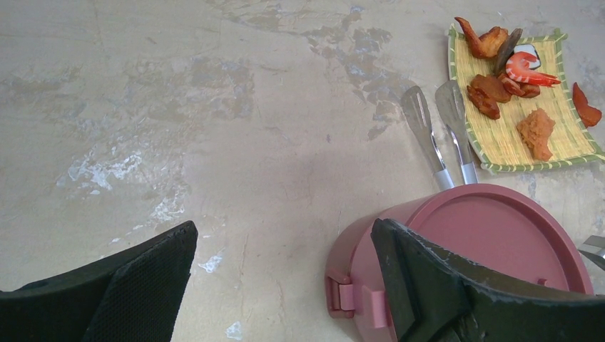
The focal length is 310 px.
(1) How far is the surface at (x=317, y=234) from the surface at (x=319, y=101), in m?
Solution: about 0.164 m
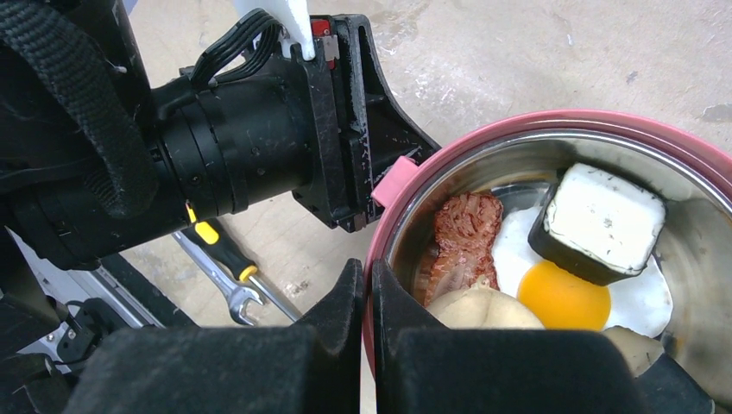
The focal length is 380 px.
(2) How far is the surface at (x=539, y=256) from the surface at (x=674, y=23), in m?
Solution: about 0.234 m
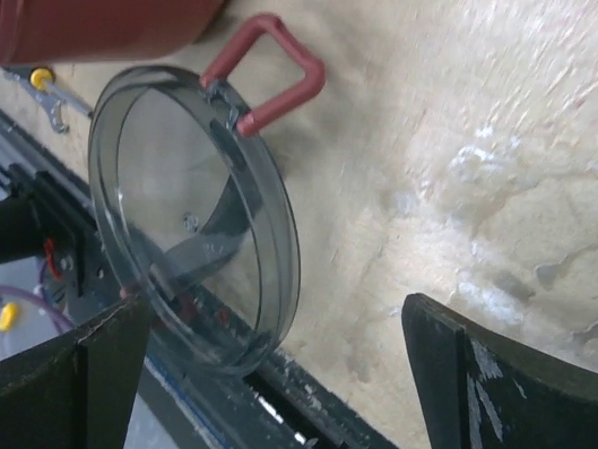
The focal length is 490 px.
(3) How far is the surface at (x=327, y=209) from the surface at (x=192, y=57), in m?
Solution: about 0.113 m
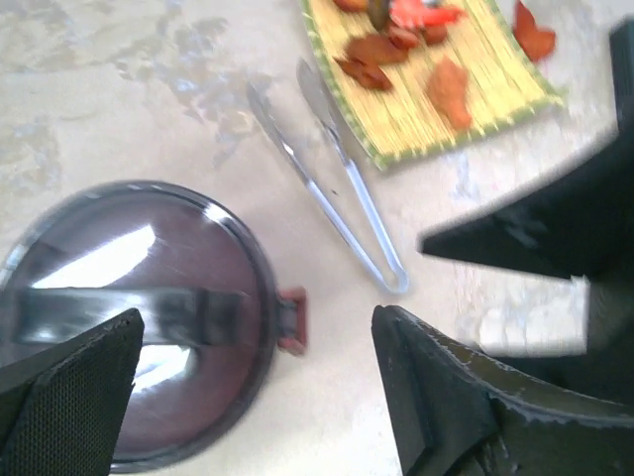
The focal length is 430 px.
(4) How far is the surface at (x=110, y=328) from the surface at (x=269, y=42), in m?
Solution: about 0.411 m
